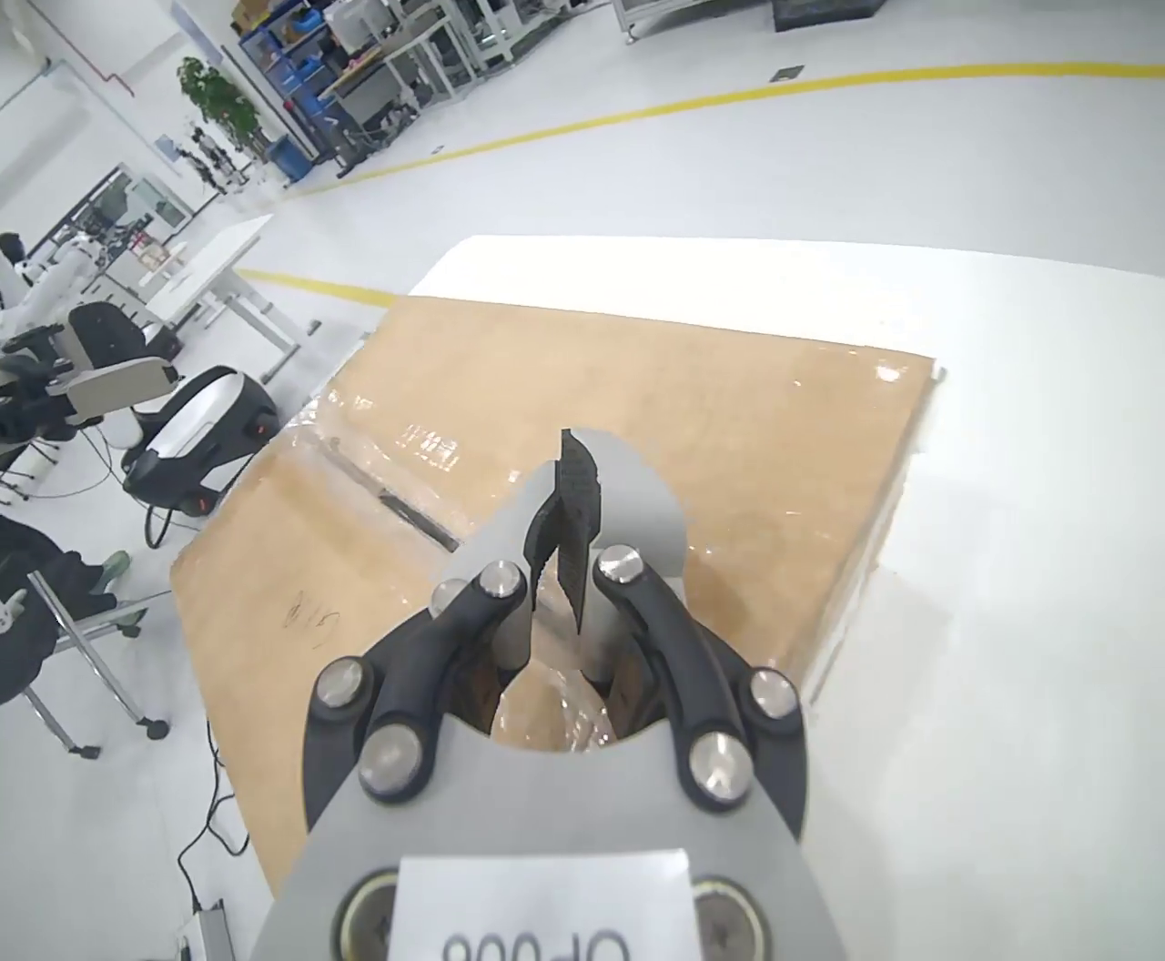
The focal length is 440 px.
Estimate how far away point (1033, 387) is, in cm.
23.9
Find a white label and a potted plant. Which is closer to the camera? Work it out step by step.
White label: at (601, 905), depth: about 4.6 cm
Potted plant: at (212, 91), depth: about 447.7 cm
Depths: 4.6 < 447.7
Closer to the camera: white label
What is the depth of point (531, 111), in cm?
281.0
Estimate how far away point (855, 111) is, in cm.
140.9
